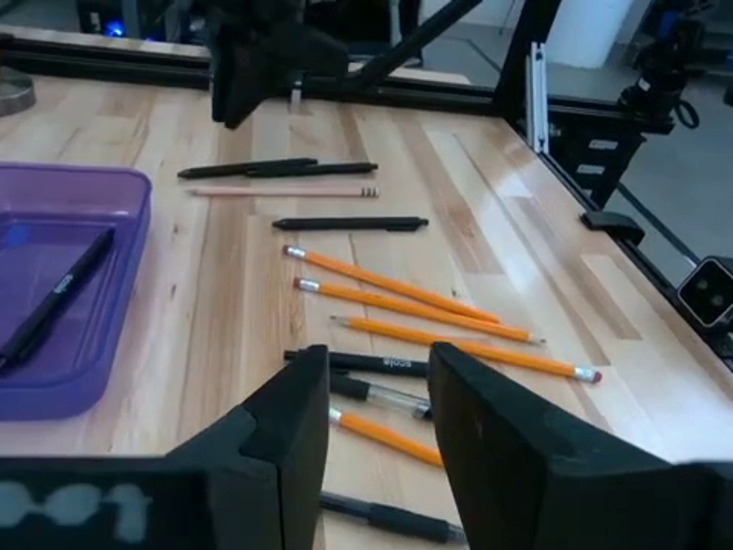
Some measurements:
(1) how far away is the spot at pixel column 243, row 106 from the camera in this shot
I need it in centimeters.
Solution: About 43.4 centimeters.
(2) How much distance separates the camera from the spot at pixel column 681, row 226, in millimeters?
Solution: About 2382 millimeters.
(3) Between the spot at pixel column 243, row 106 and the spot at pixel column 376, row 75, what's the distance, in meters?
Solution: About 0.304 meters.
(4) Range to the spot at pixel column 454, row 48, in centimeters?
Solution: About 362.6 centimeters.
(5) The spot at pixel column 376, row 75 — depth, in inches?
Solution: About 26.9 inches.
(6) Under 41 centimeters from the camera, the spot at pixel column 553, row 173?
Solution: No.
